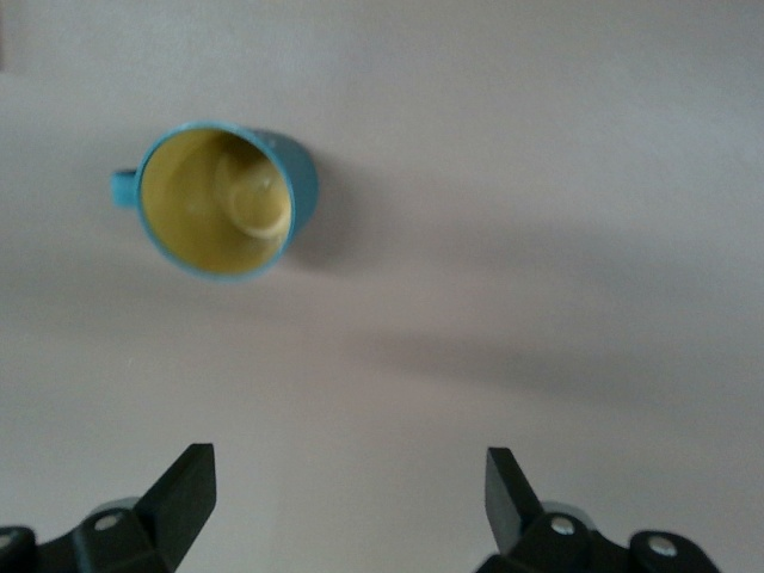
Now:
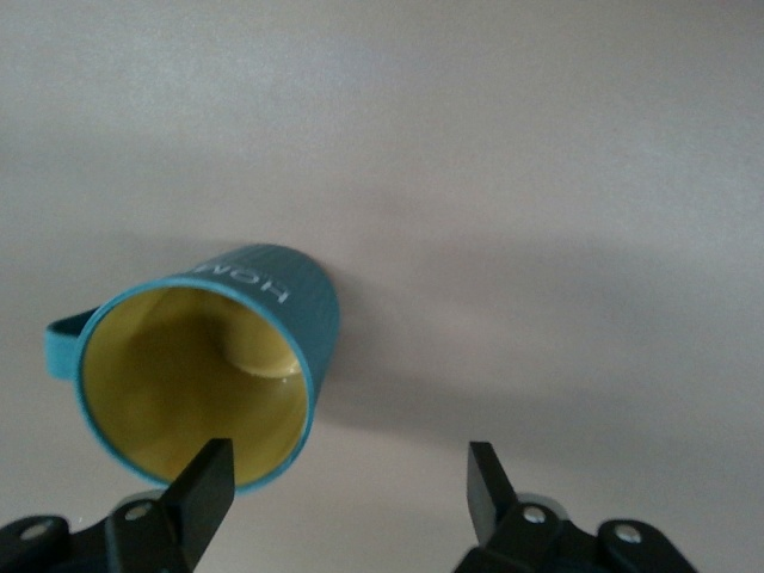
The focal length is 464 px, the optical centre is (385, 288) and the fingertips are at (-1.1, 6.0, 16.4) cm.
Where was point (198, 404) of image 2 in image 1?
[216, 236]
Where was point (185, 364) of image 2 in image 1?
[206, 209]
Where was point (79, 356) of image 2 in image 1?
[138, 181]
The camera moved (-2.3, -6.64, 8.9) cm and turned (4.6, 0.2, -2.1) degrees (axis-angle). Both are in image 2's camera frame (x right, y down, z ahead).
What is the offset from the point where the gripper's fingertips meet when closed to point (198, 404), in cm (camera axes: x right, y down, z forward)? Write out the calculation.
Match in image 1: (216, 236)
Lens distortion: small
Without the rotation = (216, 236) rotated by (-4.6, -0.2, 2.1) degrees = (217, 267)
Parallax in y = 267 - 404 = -137 px
Pixels from centre = 267 - 288 = -21 px
Depth = (focal length × move down - pixels from centre × move ahead) / parallax = (464 × (-6.64) - (-21) × 8.9) / (-137) = (-3080.96 - (-186.9)) / (-137) = -2894.06 / (-137) = 21.1 cm
Right of the camera = (x - centre x) × depth / focal length = (198 - 385) × 21.1 / 464 = -8.5 cm
Down from the camera = (y - centre y) × depth / focal length = (404 - 288) × 21.1 / 464 = 5.3 cm
From the fingertips = (right, down, depth) - fingertips = (-8.5, 5.3, 21.1) - (-1.1, 6.0, 16.4) = (-7.4, -0.7, 4.7) cm
Is that point where the fingertips would close? no
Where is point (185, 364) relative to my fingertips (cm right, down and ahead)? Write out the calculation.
Match in image 1: (206, 209)
Lens distortion: small
Without the rotation = (206, 209) rotated by (-4.6, -0.2, 2.1) degrees = (208, 240)
Parallax in y = 240 - 364 = -124 px
Pixels from centre = 240 - 288 = -48 px
Depth = (focal length × move down - pixels from centre × move ahead) / parallax = (464 × (-6.64) - (-48) × 8.9) / (-124) = (-3080.96 - (-427.2)) / (-124) = -2653.76 / (-124) = 21.4 cm
Right of the camera = (x - centre x) × depth / focal length = (185 - 385) × 21.4 / 464 = -9.2 cm
Down from the camera = (y - centre y) × depth / focal length = (364 - 288) × 21.4 / 464 = 3.5 cm
From the fingertips = (right, down, depth) - fingertips = (-9.2, 3.5, 21.4) - (-1.1, 6.0, 16.4) = (-8.1, -2.5, 5.0) cm
Is that point where the fingertips would close? no
